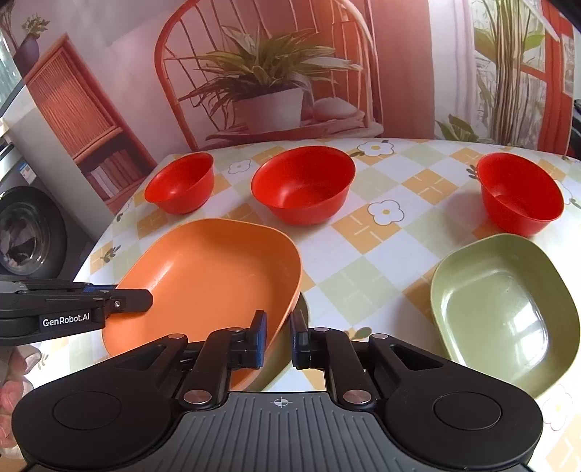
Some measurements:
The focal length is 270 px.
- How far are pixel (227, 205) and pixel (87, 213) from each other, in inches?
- 47.3 inches
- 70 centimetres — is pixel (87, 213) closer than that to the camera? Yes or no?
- no
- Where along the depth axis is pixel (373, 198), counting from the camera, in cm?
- 30.3 centimetres
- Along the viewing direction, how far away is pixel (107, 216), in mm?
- 1163 millimetres
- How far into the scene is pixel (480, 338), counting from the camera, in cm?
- 16.9 centimetres
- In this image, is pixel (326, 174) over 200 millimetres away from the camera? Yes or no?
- yes
